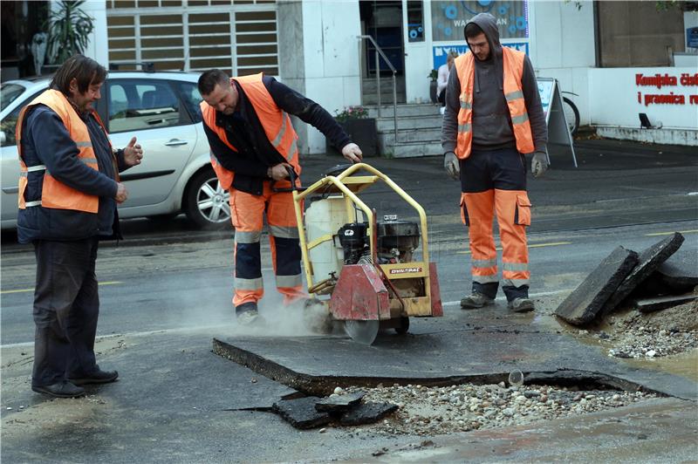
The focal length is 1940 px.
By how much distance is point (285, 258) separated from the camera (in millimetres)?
13395

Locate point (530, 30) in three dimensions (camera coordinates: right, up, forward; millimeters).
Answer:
(3665, 4089, 39230)

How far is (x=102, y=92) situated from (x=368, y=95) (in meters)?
16.1

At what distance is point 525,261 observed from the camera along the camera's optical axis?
13615mm

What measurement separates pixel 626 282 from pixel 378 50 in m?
23.3

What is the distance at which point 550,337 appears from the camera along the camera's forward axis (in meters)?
12.1

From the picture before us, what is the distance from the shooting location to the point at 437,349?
11.6m

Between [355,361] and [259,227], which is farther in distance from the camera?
[259,227]

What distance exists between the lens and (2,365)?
40.9 ft

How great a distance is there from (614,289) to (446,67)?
23.3 meters

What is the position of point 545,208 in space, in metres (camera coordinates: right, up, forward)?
(2.49, 0.29, 24.56)

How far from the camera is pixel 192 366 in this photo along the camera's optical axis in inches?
448

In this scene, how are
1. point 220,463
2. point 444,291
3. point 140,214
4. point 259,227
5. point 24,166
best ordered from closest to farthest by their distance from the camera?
point 220,463, point 24,166, point 259,227, point 444,291, point 140,214

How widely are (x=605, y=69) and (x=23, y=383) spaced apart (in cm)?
2947

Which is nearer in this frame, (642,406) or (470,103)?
(642,406)

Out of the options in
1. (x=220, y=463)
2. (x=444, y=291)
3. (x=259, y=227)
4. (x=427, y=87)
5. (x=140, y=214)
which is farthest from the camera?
(x=427, y=87)

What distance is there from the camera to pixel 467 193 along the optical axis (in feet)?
45.6

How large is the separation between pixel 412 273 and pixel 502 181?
2.09 meters

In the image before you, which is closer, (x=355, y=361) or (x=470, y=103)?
(x=355, y=361)

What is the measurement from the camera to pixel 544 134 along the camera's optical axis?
13.7 meters

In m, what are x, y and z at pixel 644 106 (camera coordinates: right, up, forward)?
(5.74, 2.43, 37.68)

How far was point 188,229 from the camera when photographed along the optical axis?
23789mm

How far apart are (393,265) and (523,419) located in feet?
7.58
